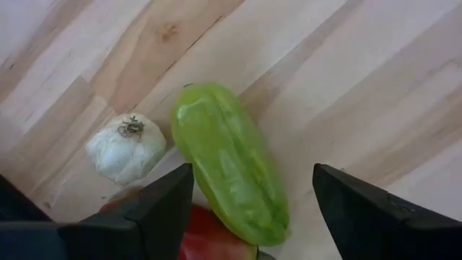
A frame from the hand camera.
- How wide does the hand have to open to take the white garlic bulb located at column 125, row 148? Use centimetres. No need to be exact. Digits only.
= 4
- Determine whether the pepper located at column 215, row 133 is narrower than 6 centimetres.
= yes
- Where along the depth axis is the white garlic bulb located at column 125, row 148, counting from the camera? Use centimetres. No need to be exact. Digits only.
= 14
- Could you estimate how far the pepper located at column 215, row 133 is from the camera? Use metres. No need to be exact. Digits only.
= 0.13
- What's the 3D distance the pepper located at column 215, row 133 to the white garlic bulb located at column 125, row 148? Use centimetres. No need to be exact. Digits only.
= 5
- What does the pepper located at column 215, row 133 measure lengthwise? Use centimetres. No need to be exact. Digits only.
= 11
